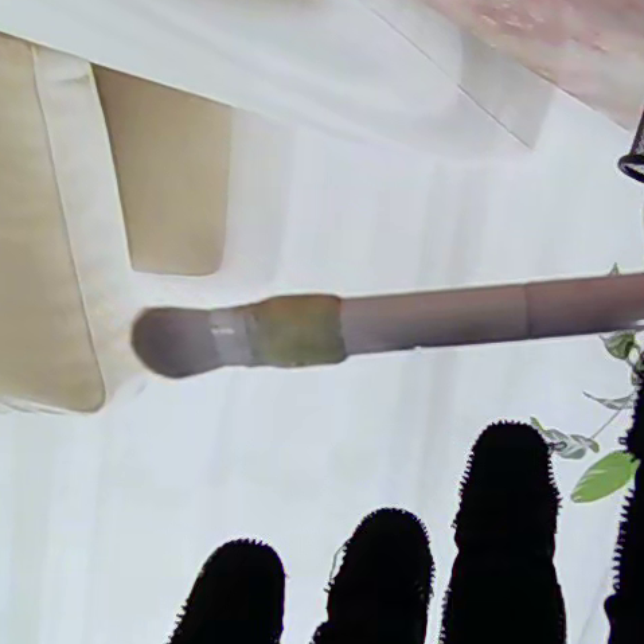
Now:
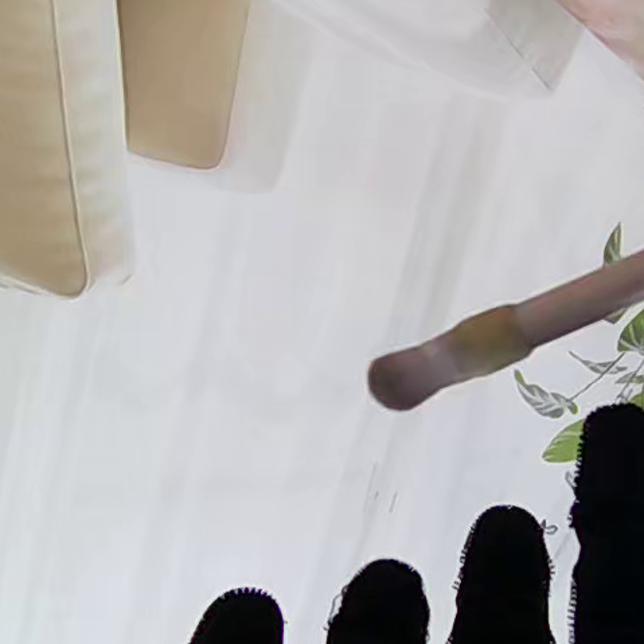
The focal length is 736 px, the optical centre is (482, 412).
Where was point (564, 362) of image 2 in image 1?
[579, 404]
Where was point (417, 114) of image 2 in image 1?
[403, 192]
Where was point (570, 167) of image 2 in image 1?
[559, 218]
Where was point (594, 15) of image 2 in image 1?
[563, 76]
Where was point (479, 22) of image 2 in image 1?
[452, 97]
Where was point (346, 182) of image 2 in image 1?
[341, 266]
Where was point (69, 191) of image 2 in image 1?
[80, 314]
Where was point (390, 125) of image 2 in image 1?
[378, 206]
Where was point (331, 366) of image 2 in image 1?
[347, 442]
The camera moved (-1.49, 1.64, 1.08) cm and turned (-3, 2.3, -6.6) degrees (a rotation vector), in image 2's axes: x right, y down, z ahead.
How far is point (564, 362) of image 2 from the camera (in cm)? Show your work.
Same point in image 1: (579, 404)
Lens distortion: small
Without the rotation = (579, 404) rotated by (3, -2.3, 6.6) degrees = (552, 375)
Shift in y = 375 - 362 = 13 px
Pixels from centre = 375 - 412 = -37 px
Depth = (focal length * move down - pixels from centre * move ahead) / shift = (736 * 1.64 - (-37) * 1.08) / 13 = (1207.04 - (-39.96)) / 13 = 1247 / 13 = 95.9 cm
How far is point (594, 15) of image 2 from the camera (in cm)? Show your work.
Same point in image 1: (563, 76)
Lens distortion: small
Without the rotation = (563, 76) rotated by (3, -2.3, 6.6) degrees = (576, 40)
Shift in y = 40 - 15 = 25 px
Pixels from centre = 40 - 412 = -372 px
Depth = (focal length * move down - pixels from centre * move ahead) / shift = (736 * 1.64 - (-372) * 1.08) / 25 = (1207.04 - (-401.76)) / 25 = 1608.8 / 25 = 64.4 cm
